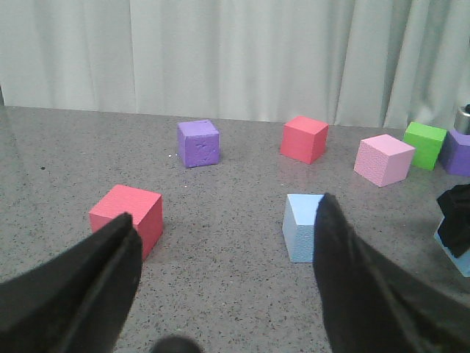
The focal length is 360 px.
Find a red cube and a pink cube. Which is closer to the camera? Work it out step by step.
Red cube: pixel (304, 136), depth ~ 63.1 cm
Pink cube: pixel (139, 202), depth ~ 42.2 cm
Depths: 42.2 < 63.1
Closer to the camera: pink cube
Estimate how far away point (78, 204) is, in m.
0.51
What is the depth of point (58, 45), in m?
0.75
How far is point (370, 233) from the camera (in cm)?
49.1
